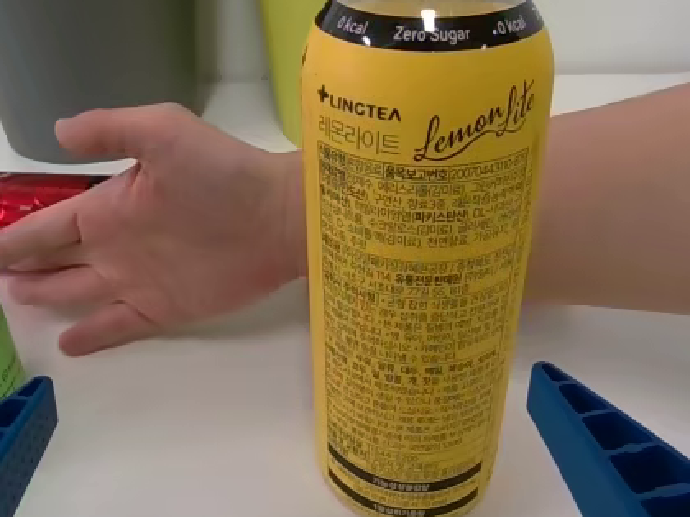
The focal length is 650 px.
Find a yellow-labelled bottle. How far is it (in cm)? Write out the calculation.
Pixel: (427, 217)
Edge pixels: (304, 169), (539, 169)
Size in pixels = 539 - 304 = 235 px
Real size ~ 5.8 cm
Distance = focal length * real size / size in pixels = 650 * 5.8 / 235 = 16.0 cm
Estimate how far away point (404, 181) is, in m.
0.146
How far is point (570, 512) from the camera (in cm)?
22.0
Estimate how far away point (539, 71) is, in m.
0.141
